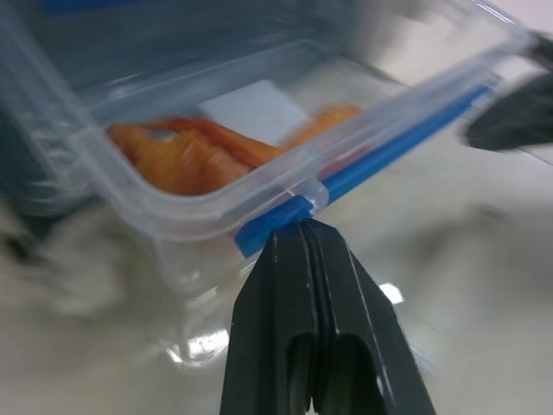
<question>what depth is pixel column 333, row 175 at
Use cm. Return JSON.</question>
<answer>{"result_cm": 10.6}</answer>
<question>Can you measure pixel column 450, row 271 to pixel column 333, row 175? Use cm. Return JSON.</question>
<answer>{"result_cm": 11.2}</answer>
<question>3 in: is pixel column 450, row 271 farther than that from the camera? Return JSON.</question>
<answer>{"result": true}</answer>
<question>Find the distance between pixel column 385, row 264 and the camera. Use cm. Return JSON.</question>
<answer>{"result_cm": 17.9}</answer>
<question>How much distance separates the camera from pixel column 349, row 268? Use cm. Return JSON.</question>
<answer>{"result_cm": 7.0}</answer>
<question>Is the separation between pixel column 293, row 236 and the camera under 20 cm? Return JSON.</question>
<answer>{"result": true}</answer>
